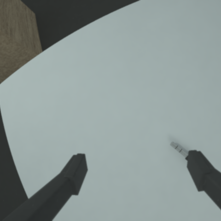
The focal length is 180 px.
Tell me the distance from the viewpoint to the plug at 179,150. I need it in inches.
Roughly 8.9 inches.

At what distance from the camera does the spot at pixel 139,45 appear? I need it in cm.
About 26.7 centimeters.

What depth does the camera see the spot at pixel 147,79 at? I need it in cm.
Roughly 25.7 centimeters.

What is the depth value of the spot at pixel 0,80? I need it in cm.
Around 144.9 centimeters.

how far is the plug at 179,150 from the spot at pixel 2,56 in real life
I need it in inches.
Around 56.4 inches.

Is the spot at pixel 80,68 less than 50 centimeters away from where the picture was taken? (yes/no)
Yes

